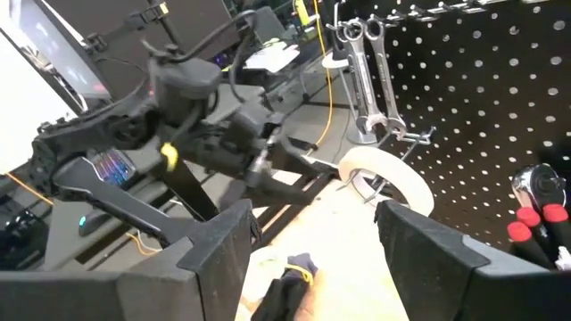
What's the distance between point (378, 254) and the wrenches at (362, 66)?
36.8 centimetres.
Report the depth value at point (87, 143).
40.7 centimetres.
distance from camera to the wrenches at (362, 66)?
29.4 centimetres.
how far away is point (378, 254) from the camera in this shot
52.9 centimetres.
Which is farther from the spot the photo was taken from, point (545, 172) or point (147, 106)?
Point (147, 106).
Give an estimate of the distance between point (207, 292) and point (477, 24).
26.9 centimetres.
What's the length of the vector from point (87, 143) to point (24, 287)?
45.4 centimetres.
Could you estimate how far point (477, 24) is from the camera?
22.5 centimetres.
